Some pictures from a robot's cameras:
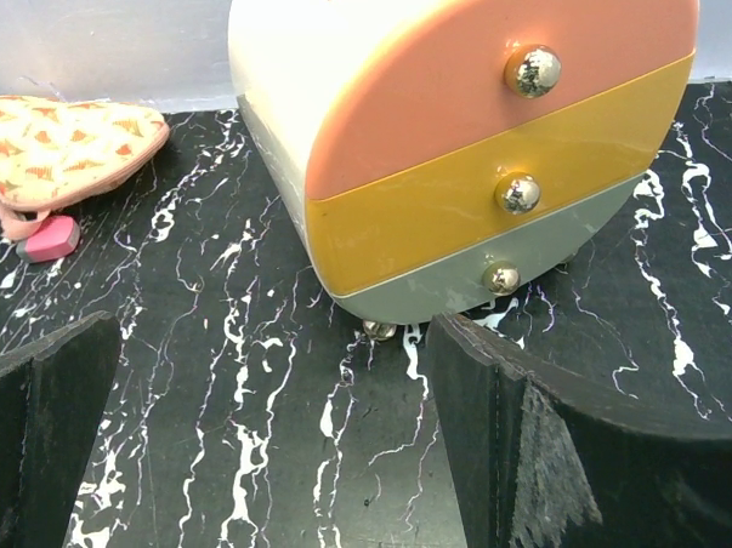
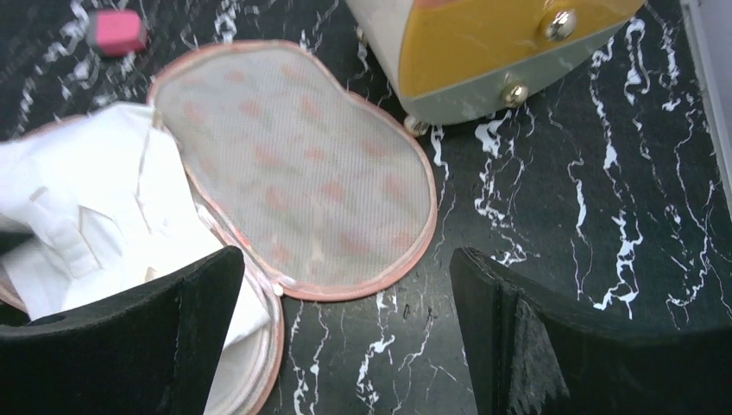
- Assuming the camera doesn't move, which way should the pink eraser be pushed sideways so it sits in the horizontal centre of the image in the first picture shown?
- Right
